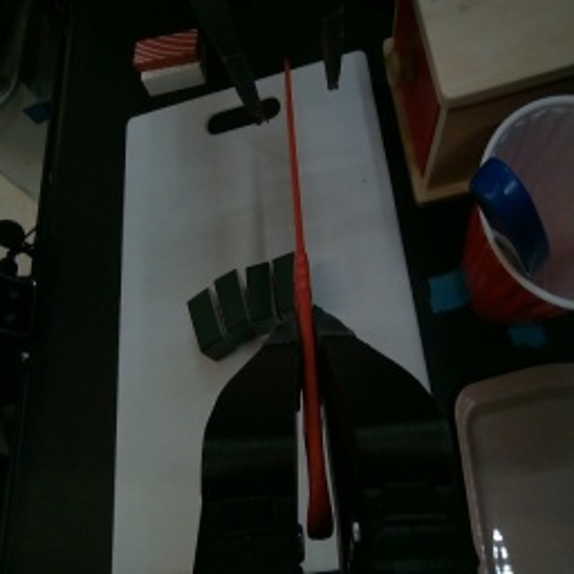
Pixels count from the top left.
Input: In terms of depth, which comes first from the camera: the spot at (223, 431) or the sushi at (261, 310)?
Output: The spot at (223, 431).
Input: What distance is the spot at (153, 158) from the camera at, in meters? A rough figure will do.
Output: Estimated at 0.39 meters.
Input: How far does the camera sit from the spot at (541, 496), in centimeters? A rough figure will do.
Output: Approximately 25 centimeters.
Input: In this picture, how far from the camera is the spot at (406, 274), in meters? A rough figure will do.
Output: It's 0.31 meters away.
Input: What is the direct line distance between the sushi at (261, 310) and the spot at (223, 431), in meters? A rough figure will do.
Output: 0.21 meters or so.
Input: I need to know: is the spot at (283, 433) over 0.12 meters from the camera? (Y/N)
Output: N
